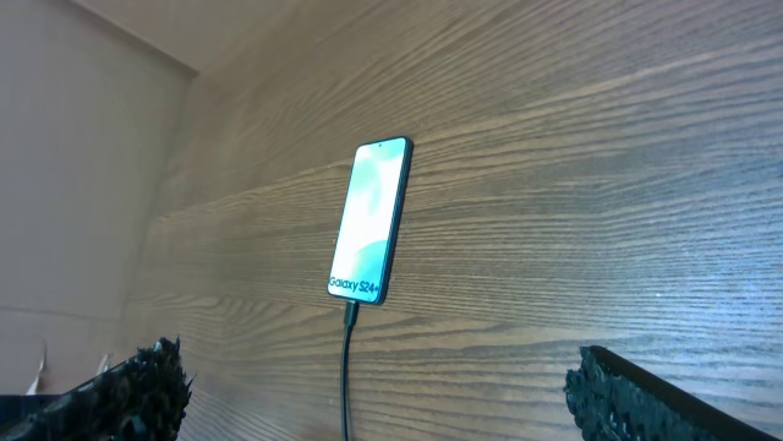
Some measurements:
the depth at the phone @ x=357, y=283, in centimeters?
around 36.5 centimeters
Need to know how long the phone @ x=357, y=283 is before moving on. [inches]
around 6.1 inches
